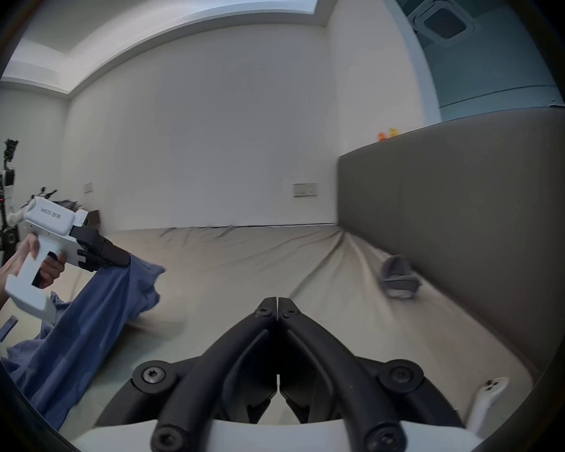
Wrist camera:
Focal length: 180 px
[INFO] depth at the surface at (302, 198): 1.34m.
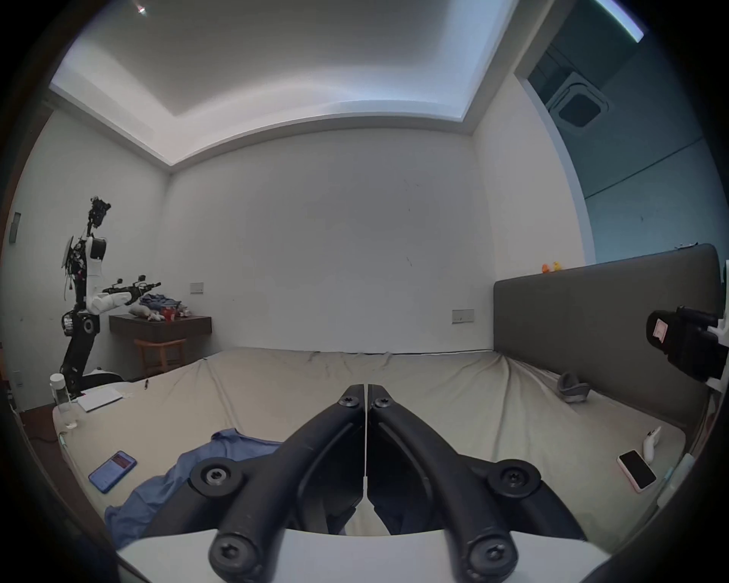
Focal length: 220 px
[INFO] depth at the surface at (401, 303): 1.49m.
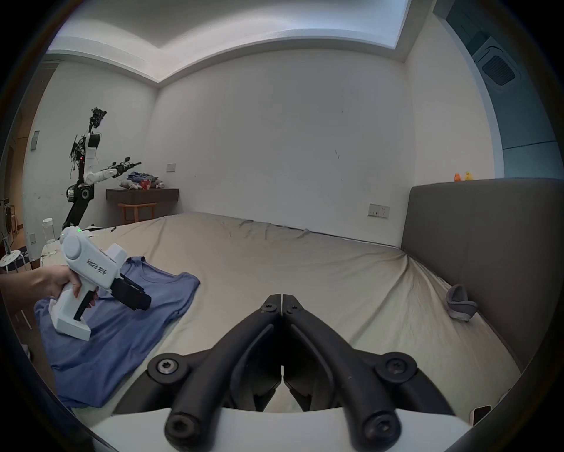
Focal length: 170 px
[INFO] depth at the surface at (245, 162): 1.40m.
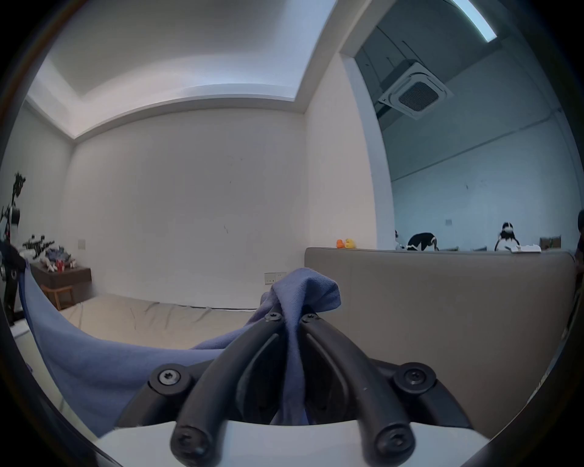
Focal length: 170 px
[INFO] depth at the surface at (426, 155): 2.56m.
